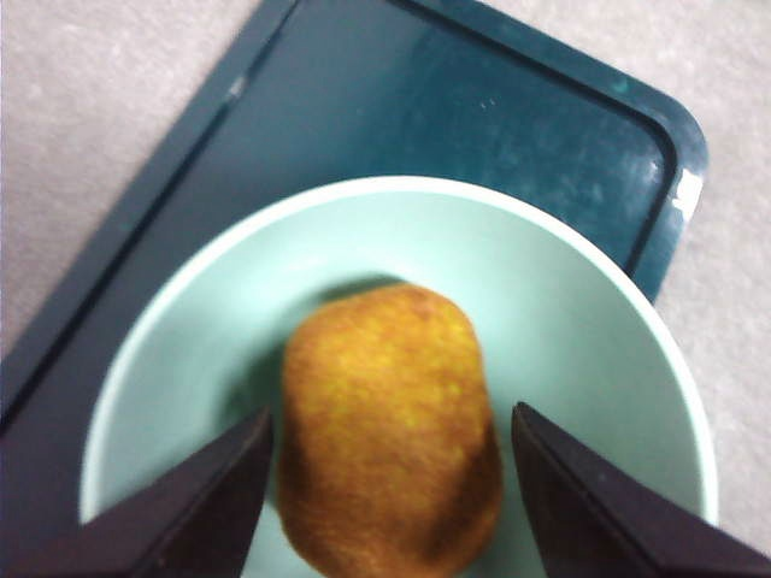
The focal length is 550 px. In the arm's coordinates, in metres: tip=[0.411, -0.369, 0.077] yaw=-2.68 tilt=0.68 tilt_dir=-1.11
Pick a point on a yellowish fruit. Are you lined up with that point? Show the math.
Yellowish fruit: at (388, 426)
Going straight down, the gripper lands at: (398, 421)
Offset right in the picture ≈ -0.002 m
Offset up in the picture ≈ -0.001 m
Picture right, in the arm's axes = (cos(yaw), sin(yaw)) = (cos(-2.68), sin(-2.68)) = (-0.895, -0.445)
Picture up, in the arm's axes = (-sin(yaw), cos(yaw)) = (0.445, -0.895)
Move = offset right × picture right + offset up × picture up = -0.002 × (-0.895, -0.445) + (-0.001) × (0.445, -0.895) = (0.001, 0.002) m
New position = tip + move = (0.411, -0.369) + (0.001, 0.002) = (0.412, -0.367) m
Distance to move = √(0.001² + 0.002²) = 0.002 m
Lined up (within 0.02 m)? 0.002 < 0.02, so yes
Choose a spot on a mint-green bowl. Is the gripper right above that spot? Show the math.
Mint-green bowl: at (577, 312)
Going straight down, the gripper lands at: (398, 421)
Offset right in the picture ≈ 0.044 m
Offset up in the picture ≈ 0.025 m
Picture right, in the arm's axes = (cos(yaw), sin(yaw)) = (cos(-2.68), sin(-2.68)) = (-0.895, -0.445)
Picture up, in the arm's axes = (-sin(yaw), cos(yaw)) = (0.445, -0.895)
Move = offset right × picture right + offset up × picture up = 0.044 × (-0.895, -0.445) + 0.025 × (0.445, -0.895) = (-0.028, -0.042) m
New position = tip + move = (0.411, -0.369) + (-0.028, -0.042) = (0.383, -0.411) m
Distance to move = √((-0.028)² + (-0.042)²) = 0.050 m
Lined up (within 0.02 m)? 0.050 ≥ 0.02, so no
